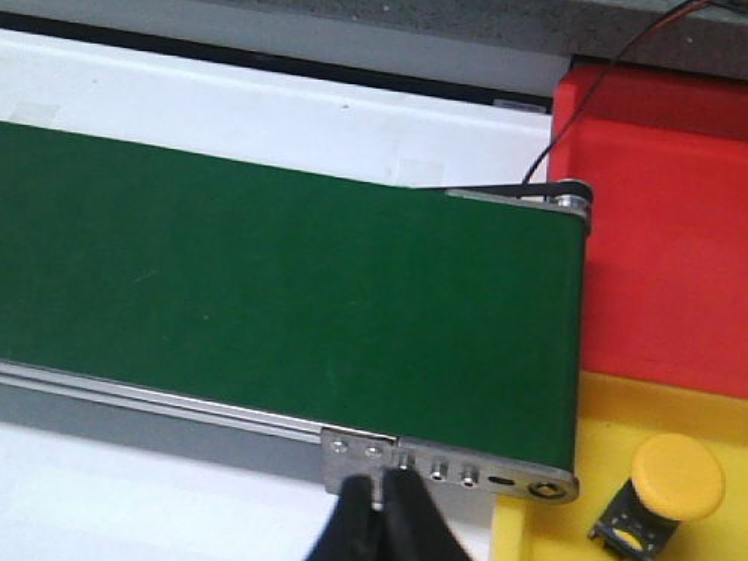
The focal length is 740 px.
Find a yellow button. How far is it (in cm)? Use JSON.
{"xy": [675, 476], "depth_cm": 30.8}
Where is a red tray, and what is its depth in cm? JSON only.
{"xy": [721, 288], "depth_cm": 46.1}
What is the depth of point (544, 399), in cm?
33.5
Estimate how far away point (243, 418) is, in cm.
33.3
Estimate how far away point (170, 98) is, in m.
0.544
